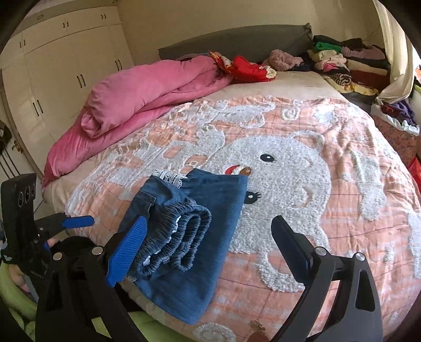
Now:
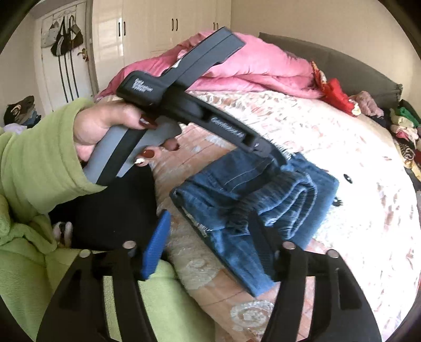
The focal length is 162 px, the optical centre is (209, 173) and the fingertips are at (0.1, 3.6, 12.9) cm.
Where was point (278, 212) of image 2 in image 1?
[170, 249]
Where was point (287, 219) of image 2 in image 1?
[177, 254]
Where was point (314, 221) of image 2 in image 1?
[221, 238]
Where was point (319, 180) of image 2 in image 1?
[220, 188]
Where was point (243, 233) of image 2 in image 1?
[155, 276]
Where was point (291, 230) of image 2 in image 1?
[181, 264]
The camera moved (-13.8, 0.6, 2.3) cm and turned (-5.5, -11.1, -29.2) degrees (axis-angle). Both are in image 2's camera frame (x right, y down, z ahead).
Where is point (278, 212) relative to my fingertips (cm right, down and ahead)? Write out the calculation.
In image 1: (170, 249)
Lens distortion: too large to triangulate
Depth ≈ 17.5 cm
Right of the camera ≈ 8.2 cm
Down from the camera ≈ 4.7 cm
Offset = (right, down, depth) - fingertips = (8.2, 4.7, 17.5) - (0.1, 3.6, 12.9) = (8.1, 1.1, 4.6) cm
Would the fingertips close on that exact spot? no
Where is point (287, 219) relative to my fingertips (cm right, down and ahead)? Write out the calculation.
In image 1: (177, 254)
Lens distortion: too large to triangulate
Depth ≈ 17.4 cm
Right of the camera ≈ 9.6 cm
Down from the camera ≈ 5.7 cm
Offset = (right, down, depth) - fingertips = (9.6, 5.7, 17.4) - (0.1, 3.6, 12.9) = (9.5, 2.1, 4.5) cm
Would the fingertips close on that exact spot? no
